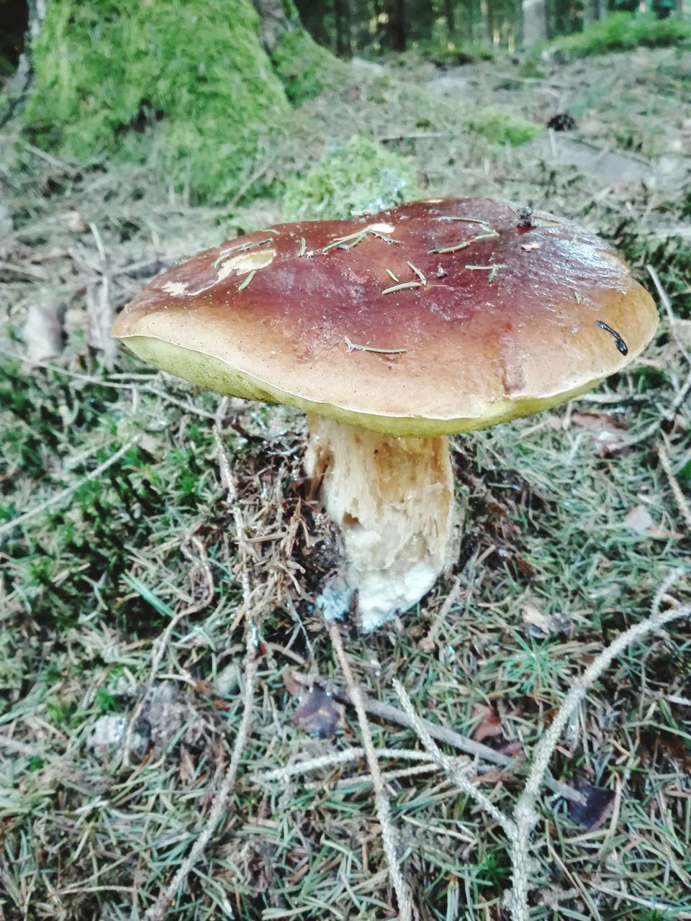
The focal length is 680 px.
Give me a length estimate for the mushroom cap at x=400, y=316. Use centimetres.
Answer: 15.5 centimetres
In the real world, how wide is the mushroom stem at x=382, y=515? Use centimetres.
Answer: 4.6 centimetres
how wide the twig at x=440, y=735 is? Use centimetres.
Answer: 0.5 centimetres
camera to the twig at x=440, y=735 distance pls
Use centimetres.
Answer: 23.9 centimetres
